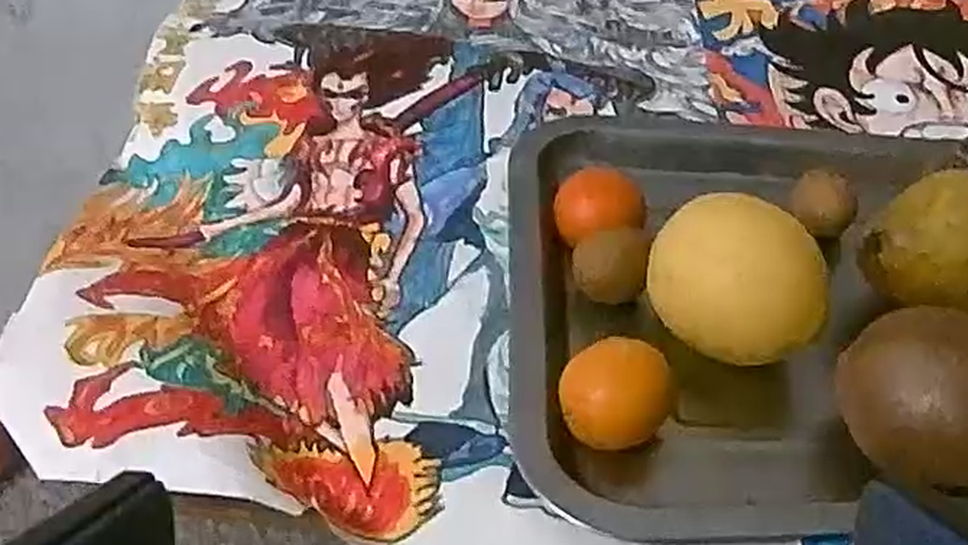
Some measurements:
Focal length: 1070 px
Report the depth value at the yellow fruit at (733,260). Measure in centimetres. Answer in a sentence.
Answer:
Looking through the camera, the yellow fruit at (733,260) is about 33.2 cm away.
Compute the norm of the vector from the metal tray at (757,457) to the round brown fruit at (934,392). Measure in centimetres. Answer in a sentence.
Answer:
Between the metal tray at (757,457) and the round brown fruit at (934,392), the distance is 5.9 cm.
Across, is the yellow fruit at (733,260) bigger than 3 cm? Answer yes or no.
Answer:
yes
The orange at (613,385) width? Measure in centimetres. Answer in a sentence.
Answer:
A grasp on the orange at (613,385) requires a jaw opening of about 3.4 cm.
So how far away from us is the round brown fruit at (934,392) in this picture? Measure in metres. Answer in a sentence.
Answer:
The range from the camera to the round brown fruit at (934,392) is 0.298 m.
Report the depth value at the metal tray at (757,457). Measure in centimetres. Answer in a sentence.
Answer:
From where the picture was taken, the metal tray at (757,457) is about 32.3 cm away.
